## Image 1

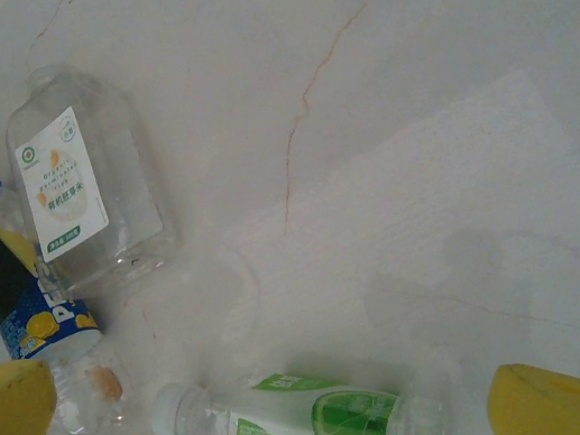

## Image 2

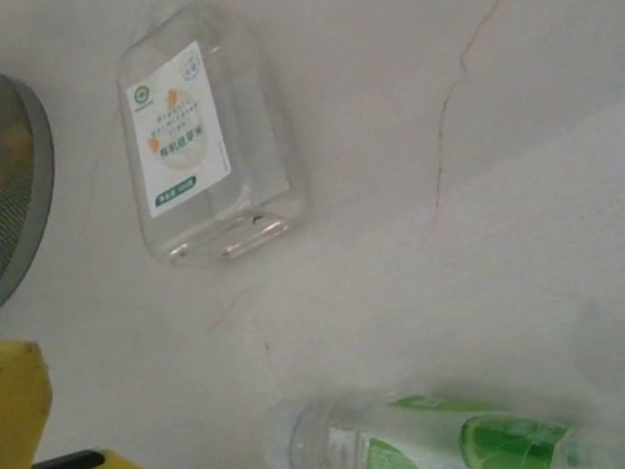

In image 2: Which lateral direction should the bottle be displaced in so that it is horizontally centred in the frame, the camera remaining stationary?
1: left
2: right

2: right

